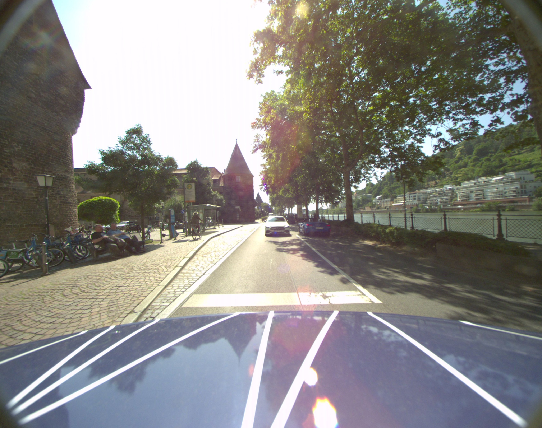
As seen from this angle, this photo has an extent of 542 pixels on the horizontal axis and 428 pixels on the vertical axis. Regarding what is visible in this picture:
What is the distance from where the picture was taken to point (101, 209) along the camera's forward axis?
26.4m

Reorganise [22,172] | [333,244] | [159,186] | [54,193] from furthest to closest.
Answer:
[54,193] → [22,172] → [159,186] → [333,244]

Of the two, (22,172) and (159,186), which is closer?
(159,186)

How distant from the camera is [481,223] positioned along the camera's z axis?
876 centimetres

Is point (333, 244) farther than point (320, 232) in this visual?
No

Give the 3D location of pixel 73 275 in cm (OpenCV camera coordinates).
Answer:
(-573, 171, 549)

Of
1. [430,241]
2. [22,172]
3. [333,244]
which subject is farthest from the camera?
[22,172]

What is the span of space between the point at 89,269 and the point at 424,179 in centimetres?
2067

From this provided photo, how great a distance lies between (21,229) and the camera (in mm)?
12019

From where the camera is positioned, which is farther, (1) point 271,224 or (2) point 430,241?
(1) point 271,224

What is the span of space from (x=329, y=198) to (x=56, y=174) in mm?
34890

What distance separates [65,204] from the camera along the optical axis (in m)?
15.0

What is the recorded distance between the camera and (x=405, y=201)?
42.6 feet

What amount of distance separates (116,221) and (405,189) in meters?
36.0

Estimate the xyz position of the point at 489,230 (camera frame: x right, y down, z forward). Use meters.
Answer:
(9.62, 0.63, 8.43)

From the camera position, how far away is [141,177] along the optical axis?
9902 mm

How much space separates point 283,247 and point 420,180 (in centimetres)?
1349

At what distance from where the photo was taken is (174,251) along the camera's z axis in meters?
8.22

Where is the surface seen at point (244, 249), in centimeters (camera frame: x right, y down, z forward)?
(-136, 162, 935)

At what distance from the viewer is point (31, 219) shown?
12.6m

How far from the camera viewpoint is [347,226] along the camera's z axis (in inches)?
562

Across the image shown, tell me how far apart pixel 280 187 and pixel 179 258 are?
1565 inches

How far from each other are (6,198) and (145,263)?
42.6ft
